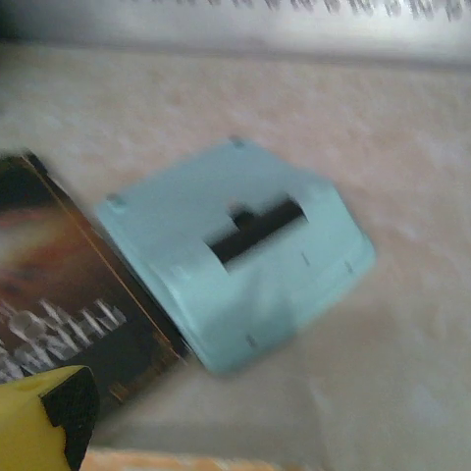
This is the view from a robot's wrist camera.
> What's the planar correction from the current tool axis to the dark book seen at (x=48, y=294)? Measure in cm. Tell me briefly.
Go 12.6 centimeters to the left and 4.3 centimeters down.
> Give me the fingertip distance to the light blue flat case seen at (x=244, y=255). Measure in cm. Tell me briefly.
That's about 11.0 centimeters.
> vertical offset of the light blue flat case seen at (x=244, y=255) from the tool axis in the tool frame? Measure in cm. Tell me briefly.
Move the gripper 2.1 centimeters down.
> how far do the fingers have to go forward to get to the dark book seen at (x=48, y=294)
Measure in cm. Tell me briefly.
10.3 centimeters ahead.
